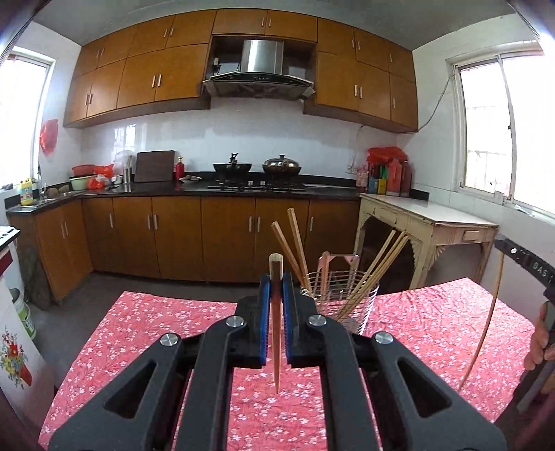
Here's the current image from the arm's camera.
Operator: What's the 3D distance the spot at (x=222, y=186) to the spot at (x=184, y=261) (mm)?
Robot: Roughly 636 mm in a straight line.
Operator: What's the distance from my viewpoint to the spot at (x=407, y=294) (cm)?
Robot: Looks like 54.8 cm.
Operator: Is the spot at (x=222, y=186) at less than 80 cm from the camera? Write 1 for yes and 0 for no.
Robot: 0
